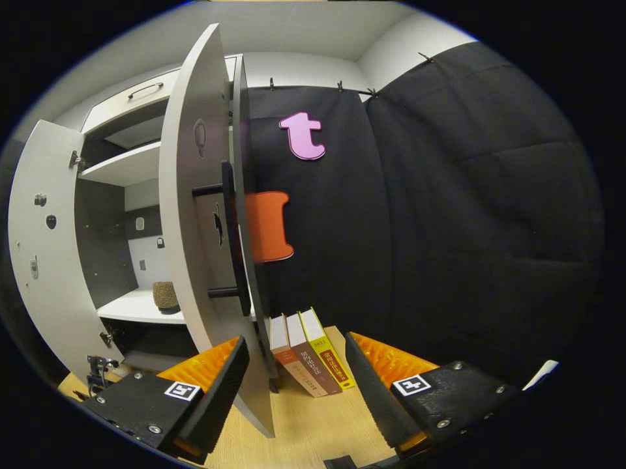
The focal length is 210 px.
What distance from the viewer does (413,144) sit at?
78.4 centimetres

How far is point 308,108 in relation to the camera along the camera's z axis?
2.801ft

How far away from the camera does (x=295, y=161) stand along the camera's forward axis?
0.85 metres

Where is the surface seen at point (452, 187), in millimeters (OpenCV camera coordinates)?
(542, -203, 647)

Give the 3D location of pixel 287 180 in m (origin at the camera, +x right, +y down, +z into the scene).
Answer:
(-0.106, -0.264, 0.852)

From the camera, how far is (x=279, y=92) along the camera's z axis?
32.24 inches

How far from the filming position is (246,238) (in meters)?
0.36

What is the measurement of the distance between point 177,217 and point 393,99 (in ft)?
3.81

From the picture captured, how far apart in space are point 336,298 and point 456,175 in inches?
31.25

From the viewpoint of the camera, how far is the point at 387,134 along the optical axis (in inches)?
35.51

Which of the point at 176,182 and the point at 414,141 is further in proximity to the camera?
the point at 414,141

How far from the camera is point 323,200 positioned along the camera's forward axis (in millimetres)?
885

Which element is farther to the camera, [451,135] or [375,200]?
[375,200]

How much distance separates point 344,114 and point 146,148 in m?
0.92

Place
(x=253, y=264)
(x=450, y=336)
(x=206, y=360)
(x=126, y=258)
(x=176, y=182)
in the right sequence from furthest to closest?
(x=450, y=336), (x=126, y=258), (x=253, y=264), (x=176, y=182), (x=206, y=360)

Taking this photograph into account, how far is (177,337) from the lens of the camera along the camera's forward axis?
0.51 meters

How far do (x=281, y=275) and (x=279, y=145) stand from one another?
2.137ft

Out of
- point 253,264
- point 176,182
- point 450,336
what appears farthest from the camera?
point 450,336

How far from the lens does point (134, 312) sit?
1.153 feet

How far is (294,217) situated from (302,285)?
339 millimetres

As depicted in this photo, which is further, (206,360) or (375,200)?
(375,200)

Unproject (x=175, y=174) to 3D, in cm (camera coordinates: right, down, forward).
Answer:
(-9.7, -5.0, 11.9)

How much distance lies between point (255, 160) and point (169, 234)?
800 mm
